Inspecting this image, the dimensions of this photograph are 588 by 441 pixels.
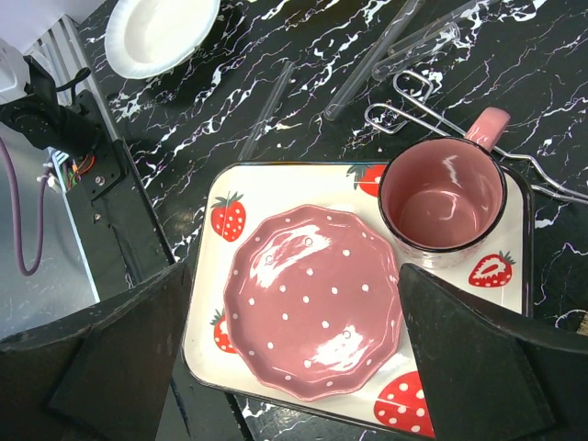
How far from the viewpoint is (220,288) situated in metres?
0.433

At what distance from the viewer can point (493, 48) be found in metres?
0.387

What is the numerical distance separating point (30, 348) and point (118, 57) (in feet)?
1.953

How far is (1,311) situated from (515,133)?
2.469 feet

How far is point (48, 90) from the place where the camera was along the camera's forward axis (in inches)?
18.72

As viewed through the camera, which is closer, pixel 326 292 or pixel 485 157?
pixel 485 157

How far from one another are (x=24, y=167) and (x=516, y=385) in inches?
30.38

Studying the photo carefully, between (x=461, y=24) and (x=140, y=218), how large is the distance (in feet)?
1.556

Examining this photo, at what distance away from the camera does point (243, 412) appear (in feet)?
1.292

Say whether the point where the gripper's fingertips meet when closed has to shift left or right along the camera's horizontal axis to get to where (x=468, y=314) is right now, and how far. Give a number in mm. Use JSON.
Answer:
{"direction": "right", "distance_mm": 44}

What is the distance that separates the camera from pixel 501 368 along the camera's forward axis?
0.074 meters

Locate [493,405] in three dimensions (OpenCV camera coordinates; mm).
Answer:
(43, 39, 77)

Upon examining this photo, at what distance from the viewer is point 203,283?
436 mm

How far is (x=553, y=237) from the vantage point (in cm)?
32.9

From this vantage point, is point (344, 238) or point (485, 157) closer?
point (485, 157)

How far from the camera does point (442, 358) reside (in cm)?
10.4

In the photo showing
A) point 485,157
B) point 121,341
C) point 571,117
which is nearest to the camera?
point 121,341

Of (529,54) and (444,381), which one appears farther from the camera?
(529,54)

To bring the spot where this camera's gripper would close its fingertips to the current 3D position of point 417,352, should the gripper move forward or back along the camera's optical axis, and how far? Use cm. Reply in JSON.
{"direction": "back", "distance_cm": 2.4}

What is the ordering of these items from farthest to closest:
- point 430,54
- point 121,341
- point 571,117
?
point 430,54 > point 571,117 > point 121,341

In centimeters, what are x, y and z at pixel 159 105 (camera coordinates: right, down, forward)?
(-21.0, -18.1, 54.4)

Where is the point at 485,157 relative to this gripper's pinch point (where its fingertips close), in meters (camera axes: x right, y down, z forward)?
(0.133, -0.066, 0.101)

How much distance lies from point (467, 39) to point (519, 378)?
43.3 cm

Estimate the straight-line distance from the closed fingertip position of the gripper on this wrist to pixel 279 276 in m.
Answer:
0.254

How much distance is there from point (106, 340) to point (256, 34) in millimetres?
518

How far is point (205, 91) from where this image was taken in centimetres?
51.8

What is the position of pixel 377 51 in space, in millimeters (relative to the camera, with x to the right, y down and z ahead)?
(95, -207, 429)
